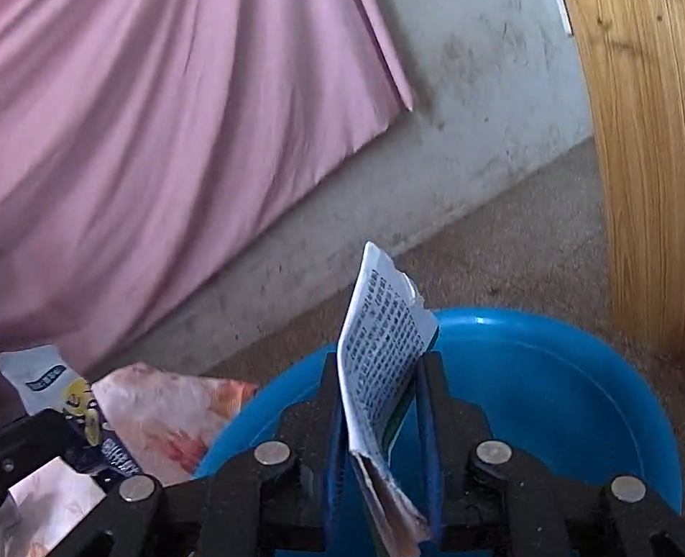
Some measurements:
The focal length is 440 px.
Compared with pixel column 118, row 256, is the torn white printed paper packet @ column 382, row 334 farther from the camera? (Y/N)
N

